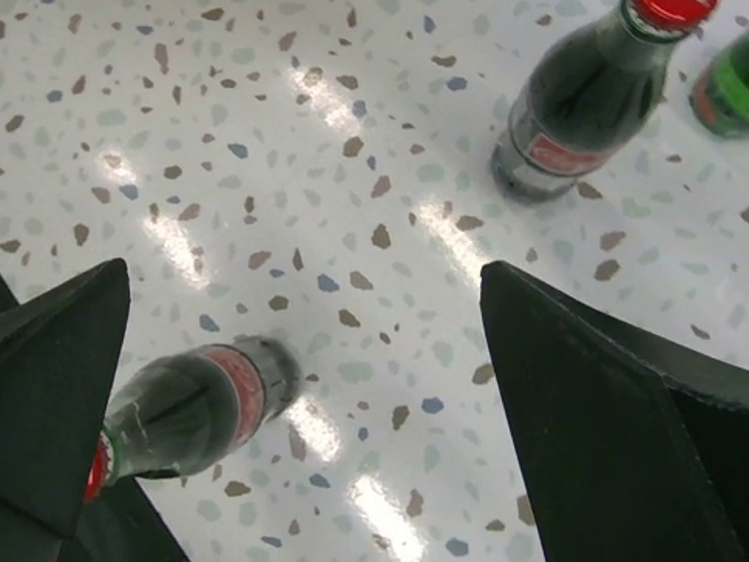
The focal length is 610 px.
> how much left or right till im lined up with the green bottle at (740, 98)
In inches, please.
right: 11.3 in
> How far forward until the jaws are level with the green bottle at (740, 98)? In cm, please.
22.4 cm
